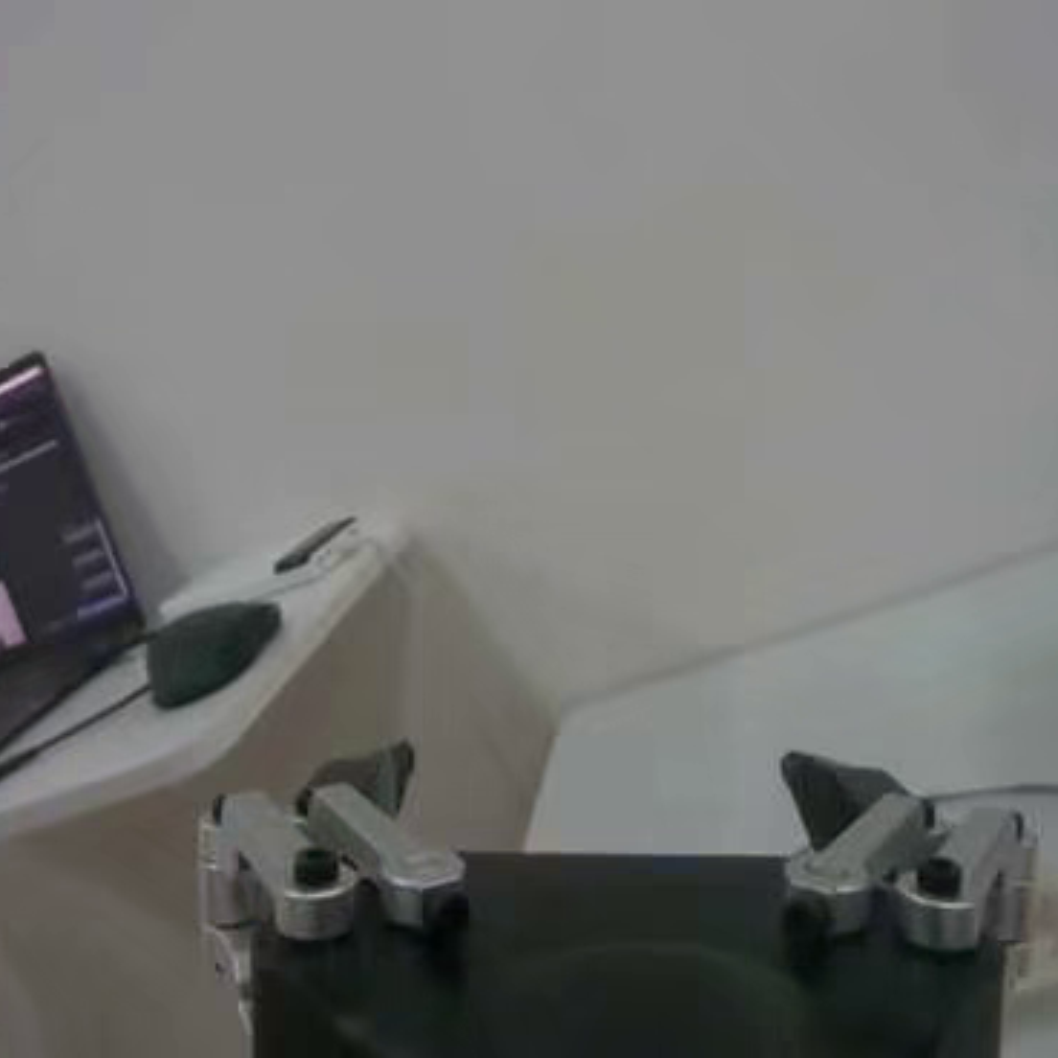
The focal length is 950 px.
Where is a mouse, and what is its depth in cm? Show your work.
Location: (205, 648)
Edge pixels: (149, 679), (280, 613)
Apparent size = √((280 − 149)² + (679 − 613)²) = 147 px
Real size ≈ 8.8 cm
Distance from the camera = focal length × real size ÷ apparent size = 950 × 8.8 ÷ 147 = 56.9 cm
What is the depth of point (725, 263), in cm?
68.5
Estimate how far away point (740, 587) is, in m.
0.763
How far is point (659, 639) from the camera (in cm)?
78.8
